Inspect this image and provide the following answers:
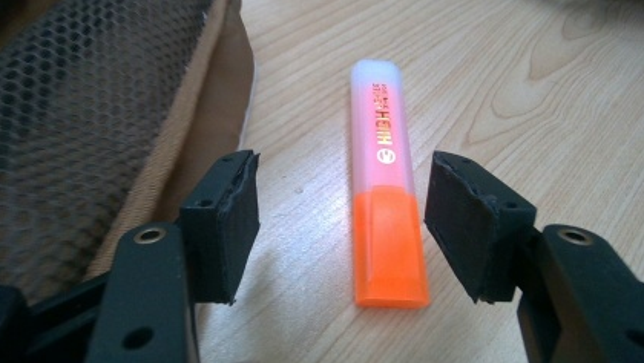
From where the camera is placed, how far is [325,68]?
187mm

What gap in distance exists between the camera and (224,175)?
88mm

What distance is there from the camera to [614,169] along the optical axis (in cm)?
15.6

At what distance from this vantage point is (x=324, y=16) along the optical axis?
0.215m

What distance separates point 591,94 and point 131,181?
0.230 metres

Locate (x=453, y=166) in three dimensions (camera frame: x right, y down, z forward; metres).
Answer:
(0.037, -0.004, 0.094)

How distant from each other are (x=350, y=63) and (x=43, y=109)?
14.3 centimetres

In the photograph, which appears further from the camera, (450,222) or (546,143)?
(546,143)

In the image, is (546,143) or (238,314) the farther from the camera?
(546,143)

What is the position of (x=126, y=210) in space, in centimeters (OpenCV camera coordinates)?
(-5.3, 0.8, 9.0)

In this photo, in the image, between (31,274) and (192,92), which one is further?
(192,92)

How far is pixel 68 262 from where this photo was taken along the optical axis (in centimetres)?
7.8

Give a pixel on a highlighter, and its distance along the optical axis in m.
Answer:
[387,219], 0.120 m

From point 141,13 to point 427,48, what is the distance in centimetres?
15.3

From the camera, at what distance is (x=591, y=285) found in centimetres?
5.6

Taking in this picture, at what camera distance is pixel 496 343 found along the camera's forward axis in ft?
0.369

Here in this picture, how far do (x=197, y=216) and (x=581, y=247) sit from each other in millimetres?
80

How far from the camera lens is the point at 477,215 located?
0.264 ft
